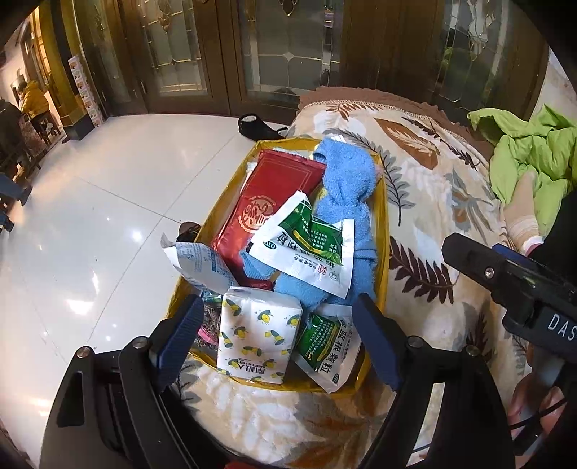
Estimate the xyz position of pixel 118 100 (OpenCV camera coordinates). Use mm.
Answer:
(-1476, -1263, 1366)

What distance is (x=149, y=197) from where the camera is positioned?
34.70 inches

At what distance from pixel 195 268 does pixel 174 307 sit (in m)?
0.075

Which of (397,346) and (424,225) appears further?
(424,225)

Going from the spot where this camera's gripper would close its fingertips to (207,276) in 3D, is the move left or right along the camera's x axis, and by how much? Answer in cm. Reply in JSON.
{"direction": "left", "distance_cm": 5.1}

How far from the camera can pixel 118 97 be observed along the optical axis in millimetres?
1348

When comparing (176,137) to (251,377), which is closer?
(251,377)

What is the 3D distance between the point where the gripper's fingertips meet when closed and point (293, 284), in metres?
0.032

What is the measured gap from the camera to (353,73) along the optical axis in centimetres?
76.7

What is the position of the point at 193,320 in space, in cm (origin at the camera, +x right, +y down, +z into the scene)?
(-4.0, 4.0, 9.6)

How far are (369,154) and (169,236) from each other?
2.440 feet

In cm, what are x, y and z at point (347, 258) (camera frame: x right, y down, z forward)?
(5.6, 1.8, 17.4)

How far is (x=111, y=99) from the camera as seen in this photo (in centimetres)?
136.9

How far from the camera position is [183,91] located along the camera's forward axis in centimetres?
117.3

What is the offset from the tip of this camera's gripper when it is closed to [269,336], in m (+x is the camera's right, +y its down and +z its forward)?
(-0.005, 0.033, 0.009)

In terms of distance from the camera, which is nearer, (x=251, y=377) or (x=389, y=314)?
(x=251, y=377)

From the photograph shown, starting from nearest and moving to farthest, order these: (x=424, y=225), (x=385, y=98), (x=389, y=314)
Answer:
(x=389, y=314) < (x=424, y=225) < (x=385, y=98)

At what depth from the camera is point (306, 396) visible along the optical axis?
6.78 inches

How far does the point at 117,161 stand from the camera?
3.551 feet

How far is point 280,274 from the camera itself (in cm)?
16.5

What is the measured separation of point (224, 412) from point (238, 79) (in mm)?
1365

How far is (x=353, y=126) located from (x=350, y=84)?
684 millimetres

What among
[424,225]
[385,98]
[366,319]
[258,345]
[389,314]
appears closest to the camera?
[366,319]

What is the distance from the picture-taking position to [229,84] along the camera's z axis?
3.441 feet

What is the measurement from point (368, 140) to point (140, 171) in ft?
3.673

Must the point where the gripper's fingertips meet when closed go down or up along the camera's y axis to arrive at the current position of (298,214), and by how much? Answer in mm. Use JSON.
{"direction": "up", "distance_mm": 52}

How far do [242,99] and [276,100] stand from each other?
0.208m
